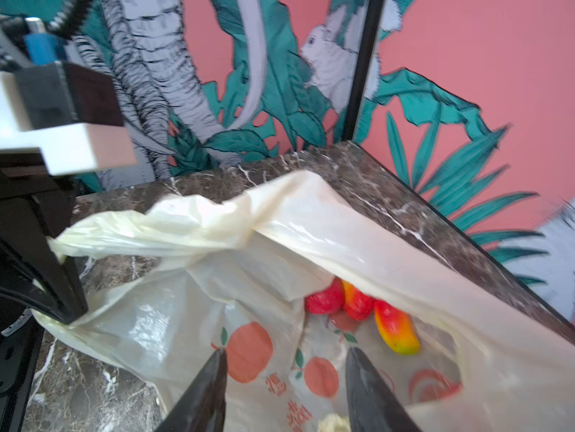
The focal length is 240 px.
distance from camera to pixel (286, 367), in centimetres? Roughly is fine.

Roughly 30 cm.

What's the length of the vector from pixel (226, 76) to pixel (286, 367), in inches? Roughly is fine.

Roughly 22 in.

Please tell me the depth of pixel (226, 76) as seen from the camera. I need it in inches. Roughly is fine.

Roughly 22 in.

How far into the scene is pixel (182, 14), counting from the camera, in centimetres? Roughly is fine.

Roughly 45 cm.

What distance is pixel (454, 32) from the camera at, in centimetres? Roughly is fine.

Roughly 46 cm.

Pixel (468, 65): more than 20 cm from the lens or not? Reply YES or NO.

YES.

